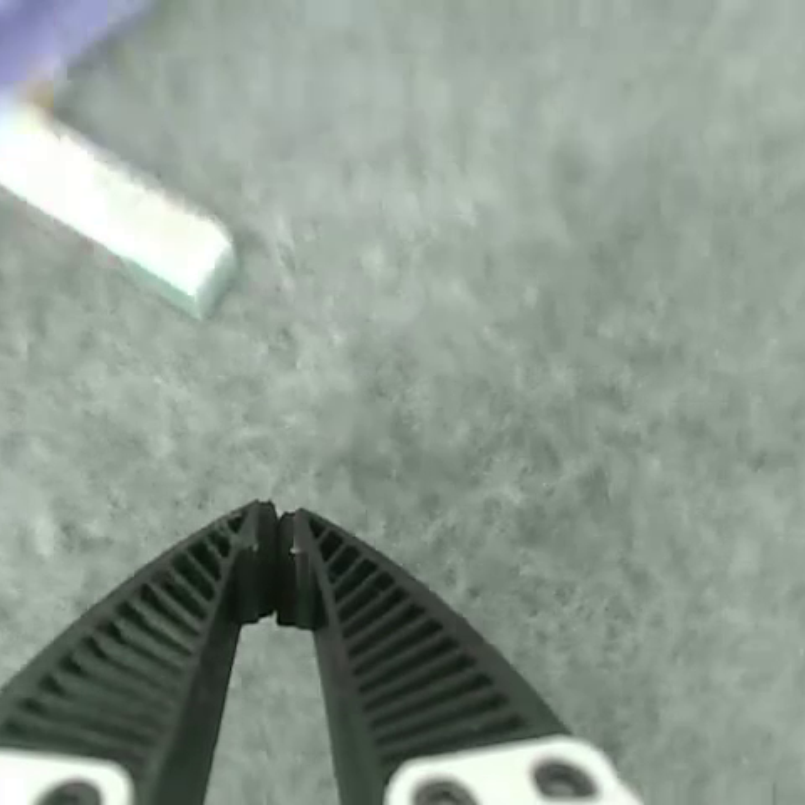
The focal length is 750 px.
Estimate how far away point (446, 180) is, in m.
0.182
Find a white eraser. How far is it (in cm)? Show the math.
Position in the image: (17, 150)
Opposite edges: (83, 234), (126, 168)
Apparent span = sqrt((126 - 83)**2 + (234 - 168)**2) = 79 px
Actual span ~ 1.8 cm
Distance from the camera = focal length * actual span / apparent span = 750 * 1.8 / 79 = 17.1 cm
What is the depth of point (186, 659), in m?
0.094
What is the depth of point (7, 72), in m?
0.174
